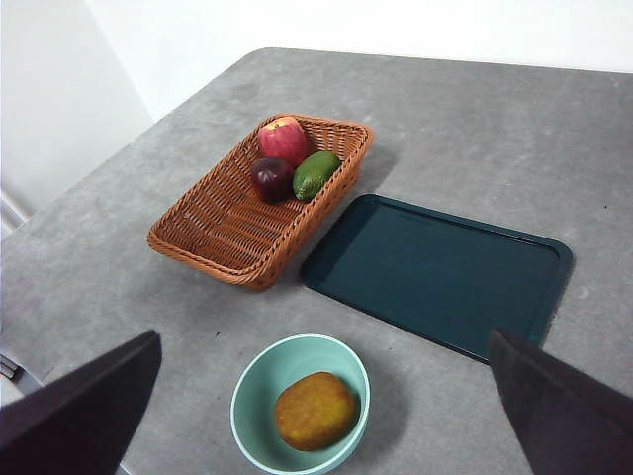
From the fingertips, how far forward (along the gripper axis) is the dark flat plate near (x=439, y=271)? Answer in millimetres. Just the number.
342
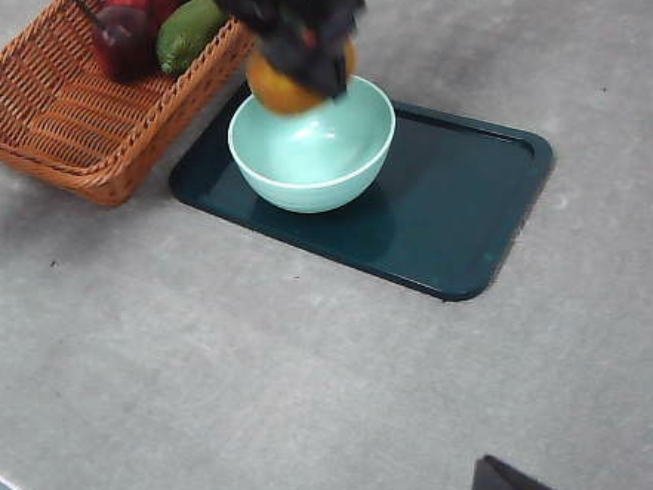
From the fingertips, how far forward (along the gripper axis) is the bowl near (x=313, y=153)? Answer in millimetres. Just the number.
443
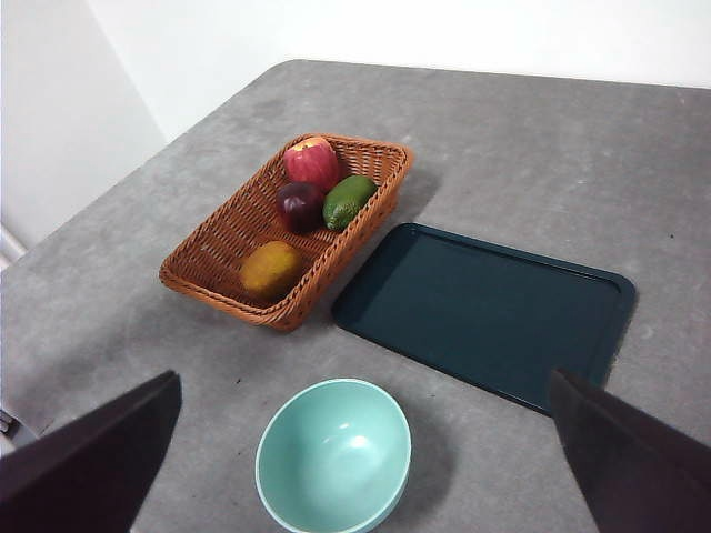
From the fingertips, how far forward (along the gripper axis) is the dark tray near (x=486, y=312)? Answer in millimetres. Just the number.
338
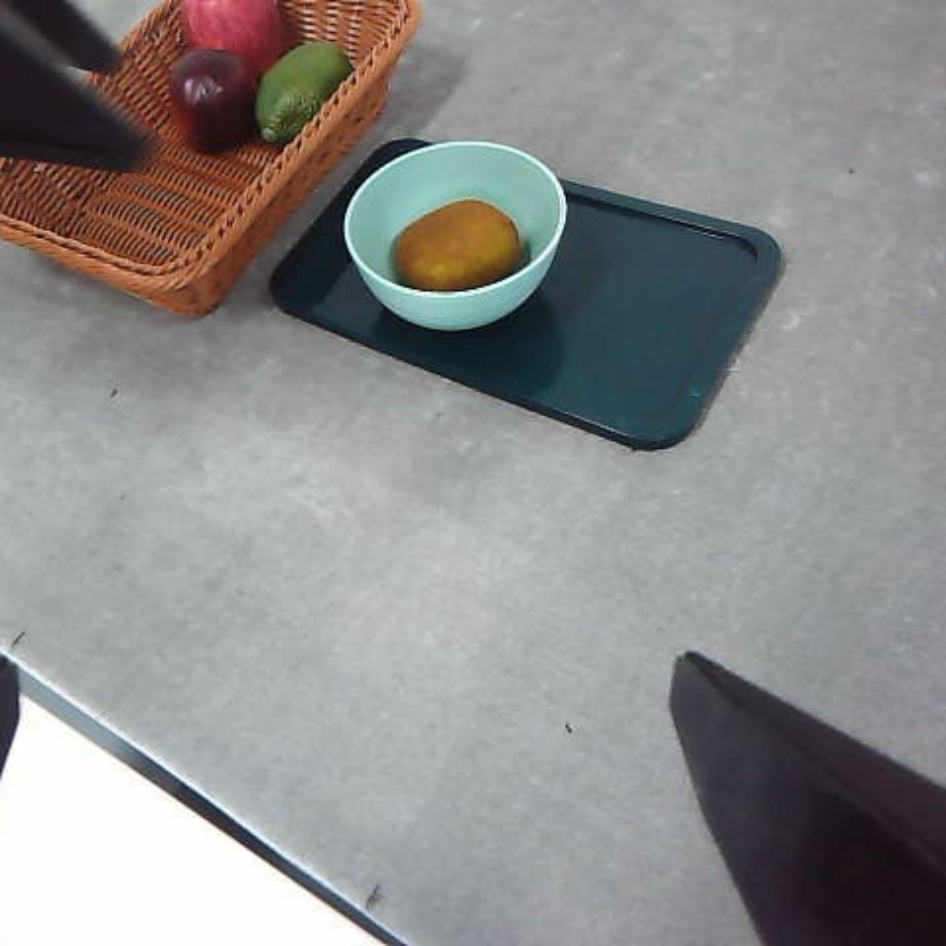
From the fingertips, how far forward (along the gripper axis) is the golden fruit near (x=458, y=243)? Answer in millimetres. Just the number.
395
